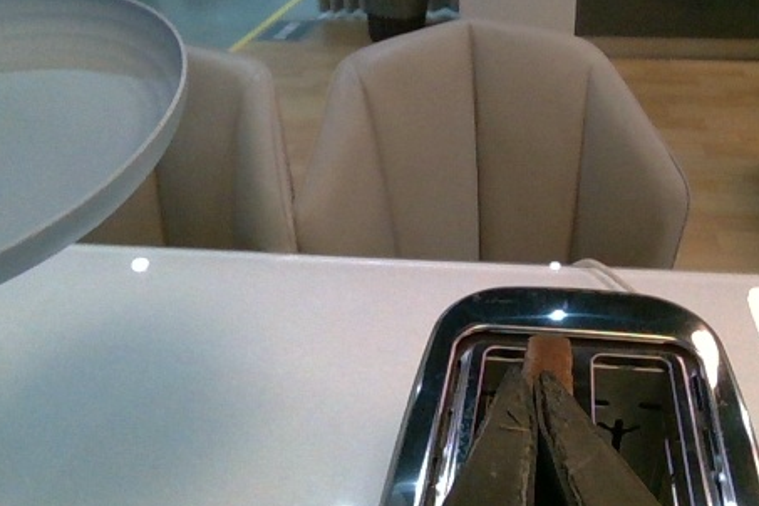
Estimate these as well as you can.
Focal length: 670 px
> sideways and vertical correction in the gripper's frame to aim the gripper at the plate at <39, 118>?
left by 8.3 in and down by 1.4 in
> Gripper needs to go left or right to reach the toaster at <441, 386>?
left
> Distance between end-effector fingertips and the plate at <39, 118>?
approximately 12.0 in
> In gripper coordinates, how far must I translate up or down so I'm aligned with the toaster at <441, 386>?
down by 5.8 in
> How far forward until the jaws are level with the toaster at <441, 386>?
approximately 6.4 in
